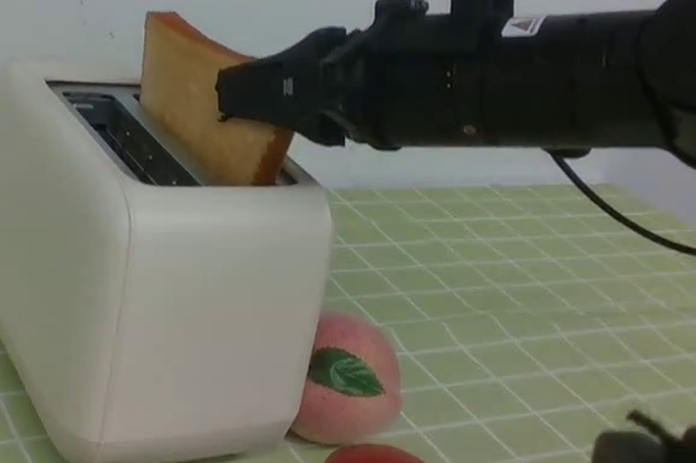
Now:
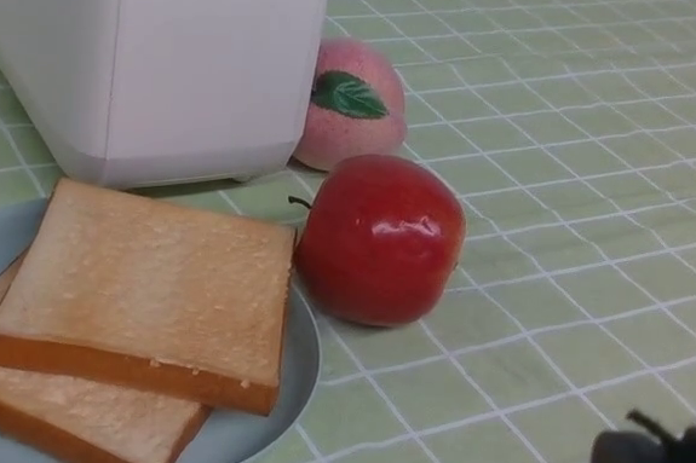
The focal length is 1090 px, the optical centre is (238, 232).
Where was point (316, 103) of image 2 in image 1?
[313, 380]
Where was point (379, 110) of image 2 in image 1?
[375, 388]
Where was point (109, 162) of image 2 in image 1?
[103, 446]
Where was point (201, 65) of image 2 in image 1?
[199, 351]
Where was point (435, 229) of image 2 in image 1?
out of view
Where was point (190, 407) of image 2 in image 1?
out of view
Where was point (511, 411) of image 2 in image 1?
out of view
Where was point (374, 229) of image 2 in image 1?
out of view
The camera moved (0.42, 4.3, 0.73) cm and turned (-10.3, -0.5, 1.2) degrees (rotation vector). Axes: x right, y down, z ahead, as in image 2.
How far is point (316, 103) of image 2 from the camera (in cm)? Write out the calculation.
Same point in image 1: (313, 380)
Lens distortion: small
Without the rotation = (313, 380) rotated by (10.3, 0.5, -1.2) degrees = (323, 181)
Parallax in y = 181 - 103 = 78 px
Pixels from centre = 181 - 232 = -51 px
Depth = (focal length · move down - pixels from centre · move ahead) / parallax = (1090 · 4.3 - (-51) · 0.73) / 78 = (4687 - (-37.23)) / 78 = 4724.23 / 78 = 60.6 cm
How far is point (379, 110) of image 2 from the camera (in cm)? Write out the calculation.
Same point in image 1: (375, 388)
Lens distortion: small
Without the rotation = (375, 388) rotated by (10.3, 0.5, -1.2) degrees = (385, 188)
Parallax in y = 188 - 110 = 78 px
Pixels from centre = 188 - 232 = -44 px
Depth = (focal length · move down - pixels from centre · move ahead) / parallax = (1090 · 4.3 - (-44) · 0.73) / 78 = (4687 - (-32.12)) / 78 = 4719.12 / 78 = 60.5 cm
